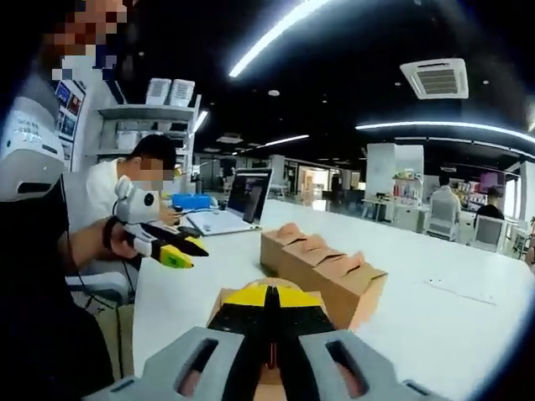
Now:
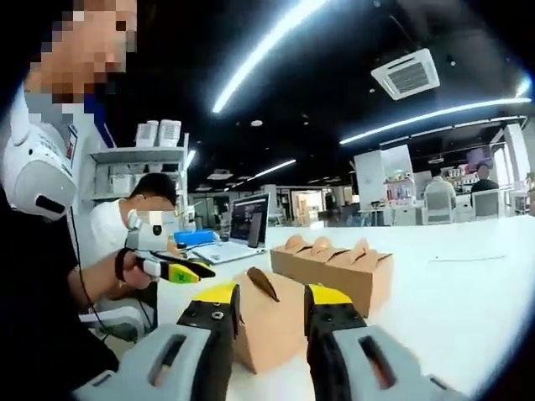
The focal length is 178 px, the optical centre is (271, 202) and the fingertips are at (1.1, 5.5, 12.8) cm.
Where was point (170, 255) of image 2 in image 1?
[162, 225]
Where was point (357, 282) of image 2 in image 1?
[343, 299]
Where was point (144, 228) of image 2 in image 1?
[136, 198]
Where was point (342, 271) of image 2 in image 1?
[329, 283]
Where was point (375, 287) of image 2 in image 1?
[359, 308]
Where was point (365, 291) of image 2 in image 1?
[349, 310]
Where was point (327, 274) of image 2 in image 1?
[313, 279]
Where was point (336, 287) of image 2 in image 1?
[315, 290]
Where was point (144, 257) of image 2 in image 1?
[134, 234]
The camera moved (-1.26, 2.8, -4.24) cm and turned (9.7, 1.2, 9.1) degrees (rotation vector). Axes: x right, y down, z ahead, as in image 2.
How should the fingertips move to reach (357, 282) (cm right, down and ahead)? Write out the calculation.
In image 1: (343, 299)
Lens distortion: large, but it mostly cancels out here
Without the rotation = (343, 299) rotated by (-9.7, -1.2, -9.1) degrees = (365, 327)
Shift in y = 327 - 282 = 45 px
Pixels from centre = 327 - 202 = 125 px
Depth = (focal length · move down - pixels from centre · move ahead) / shift = (178 · 2.8 - 125 · (-4.24)) / 45 = (498.4 - (-530)) / 45 = 1028.4 / 45 = 22.9 cm
Right of the camera ≈ 13.1 cm
Down from the camera ≈ 12.1 cm
Offset = (right, down, depth) - fingertips = (13.1, 12.1, 22.9) - (1.1, 5.5, 12.8) = (12.0, 6.6, 10.1) cm
Would closing now pinch that exact spot? no
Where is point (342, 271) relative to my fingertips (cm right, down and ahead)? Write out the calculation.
In image 1: (329, 283)
Lens distortion: large, but it mostly cancels out here
Without the rotation = (329, 283) rotated by (-9.7, -1.2, -9.1) degrees = (346, 311)
Shift in y = 311 - 271 = 40 px
Pixels from centre = 311 - 202 = 109 px
Depth = (focal length · move down - pixels from centre · move ahead) / shift = (178 · 2.8 - 109 · (-4.24)) / 40 = (498.4 - (-462.16)) / 40 = 960.56 / 40 = 24.0 cm
Right of the camera ≈ 10.7 cm
Down from the camera ≈ 10.5 cm
Offset = (right, down, depth) - fingertips = (10.7, 10.5, 24.0) - (1.1, 5.5, 12.8) = (9.6, 5.0, 11.2) cm
Would closing now pinch that exact spot? no
